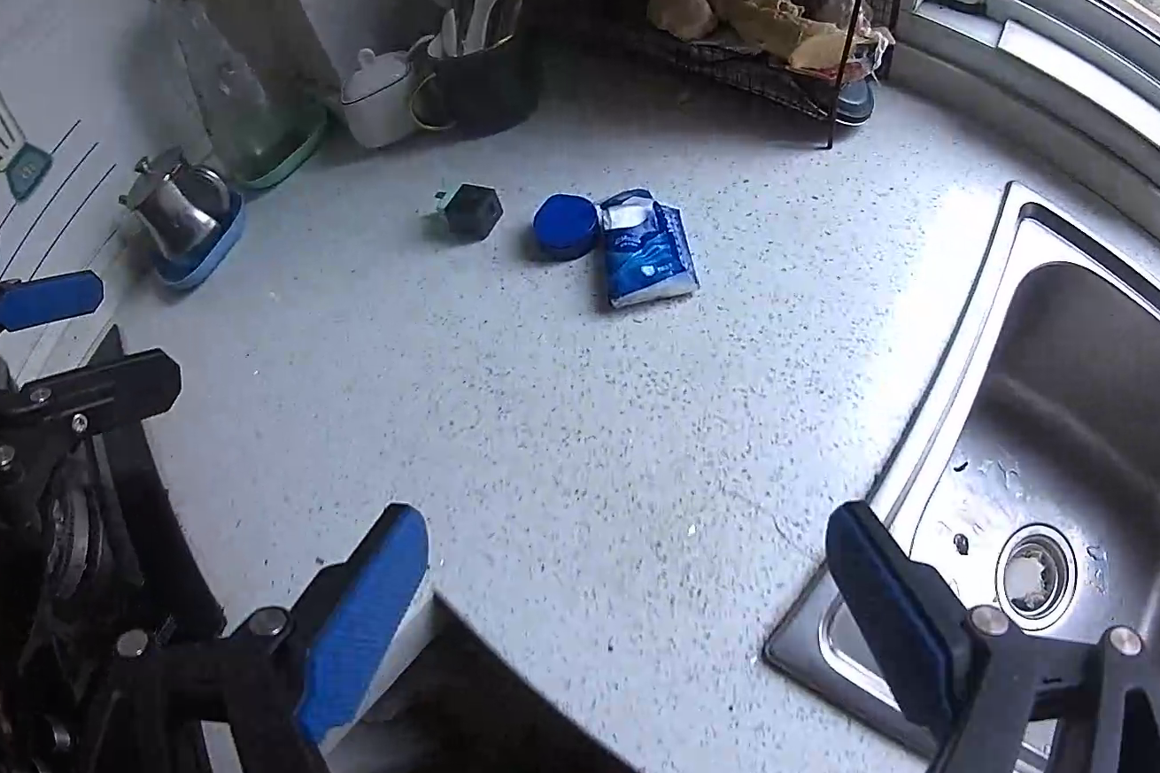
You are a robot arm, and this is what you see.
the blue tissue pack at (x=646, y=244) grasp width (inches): 2.0
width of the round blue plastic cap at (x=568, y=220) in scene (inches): 1.7
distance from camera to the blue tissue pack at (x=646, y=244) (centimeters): 32.0
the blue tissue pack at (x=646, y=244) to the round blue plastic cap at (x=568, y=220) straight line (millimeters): 55
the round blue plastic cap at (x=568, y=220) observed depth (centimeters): 33.4
